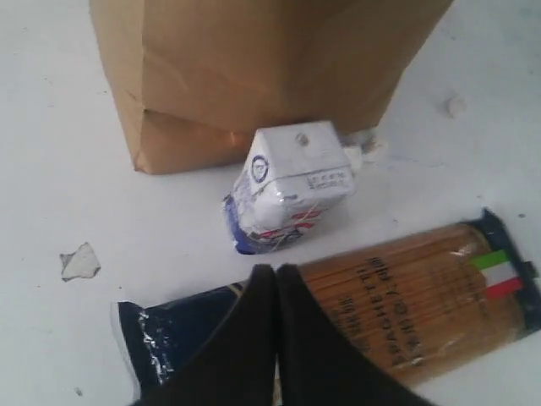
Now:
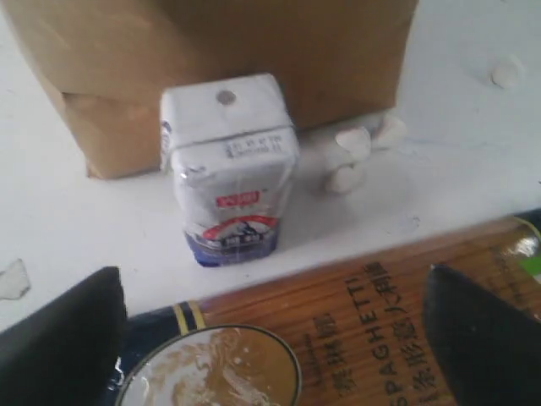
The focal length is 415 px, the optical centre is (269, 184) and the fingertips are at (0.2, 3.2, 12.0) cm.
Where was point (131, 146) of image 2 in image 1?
[189, 154]
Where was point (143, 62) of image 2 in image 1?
[242, 107]
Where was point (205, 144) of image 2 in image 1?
[294, 177]
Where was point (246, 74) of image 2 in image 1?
[311, 120]
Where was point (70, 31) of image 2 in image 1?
[195, 81]
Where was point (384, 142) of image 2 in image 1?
[372, 157]
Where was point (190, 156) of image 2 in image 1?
[285, 186]
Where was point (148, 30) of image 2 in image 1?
[262, 92]
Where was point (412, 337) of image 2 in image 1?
[404, 313]
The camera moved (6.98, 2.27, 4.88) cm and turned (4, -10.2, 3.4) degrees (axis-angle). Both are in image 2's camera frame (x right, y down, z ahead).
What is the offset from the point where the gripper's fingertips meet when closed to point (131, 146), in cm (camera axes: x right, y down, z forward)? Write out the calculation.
Same point in image 1: (189, 154)
Lens distortion: small
Without the rotation = (189, 154) rotated by (-4, 10.2, -3.4) degrees = (263, 186)
Shift in x = 263 − 131 = 132 px
Pixels from centre = 263 − 269 = -6 px
Depth = (focal length × move right − pixels from centre × move ahead) / shift = (415 × 6.98 − (-6) × 4.88) / 132 = (2896.7 − (-29.28)) / 132 = 2925.98 / 132 = 22.2 cm
Right of the camera = (x − centre x) × depth / focal length = (131 − 269) × 22.2 / 415 = -7.4 cm
Down from the camera = (y − centre y) × depth / focal length = (146 − 184) × 22.2 / 415 = -2.0 cm
From the fingertips = (right, down, depth) − fingertips = (-7.4, -2.0, 22.2) − (0.2, 3.2, 12.0) = (-7.6, -5.2, 10.2) cm
Between the fingers? no
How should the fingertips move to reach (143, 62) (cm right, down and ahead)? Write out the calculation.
Same point in image 1: (242, 107)
Lens distortion: small
Without the rotation = (242, 107) rotated by (-4, 10.2, -3.4) degrees = (312, 136)
Shift in x = 312 − 143 = 169 px
Pixels from centre = 312 − 269 = 43 px
Depth = (focal length × move right − pixels from centre × move ahead) / shift = (415 × 6.98 − 43 × 4.88) / 169 = (2896.7 − 209.84) / 169 = 2686.86 / 169 = 15.9 cm
Right of the camera = (x − centre x) × depth / focal length = (143 − 269) × 15.9 / 415 = -4.8 cm
Down from the camera = (y − centre y) × depth / focal length = (62 − 184) × 15.9 / 415 = -4.7 cm
From the fingertips = (right, down, depth) − fingertips = (-4.8, -4.7, 15.9) − (0.2, 3.2, 12.0) = (-5.0, -7.9, 3.9) cm
Between the fingers? no
